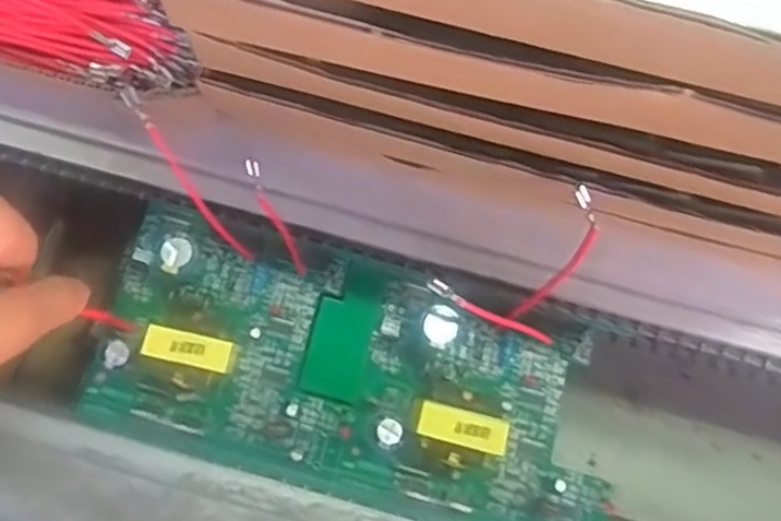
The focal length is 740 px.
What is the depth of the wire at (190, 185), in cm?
30.1
